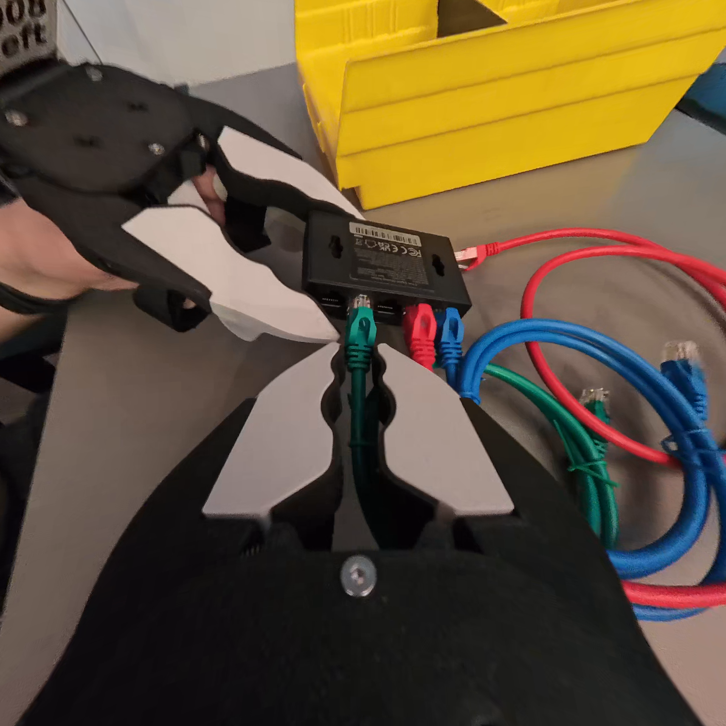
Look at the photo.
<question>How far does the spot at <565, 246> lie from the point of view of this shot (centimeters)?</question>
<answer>22.5 cm.</answer>
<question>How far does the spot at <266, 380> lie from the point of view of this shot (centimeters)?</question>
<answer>19.1 cm.</answer>
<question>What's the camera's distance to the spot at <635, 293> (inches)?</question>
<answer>7.9 in.</answer>
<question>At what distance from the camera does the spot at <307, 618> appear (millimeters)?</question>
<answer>45 mm.</answer>
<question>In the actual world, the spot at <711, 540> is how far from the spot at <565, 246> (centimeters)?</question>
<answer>18.8 cm.</answer>
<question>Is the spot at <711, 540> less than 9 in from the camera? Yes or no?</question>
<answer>Yes.</answer>
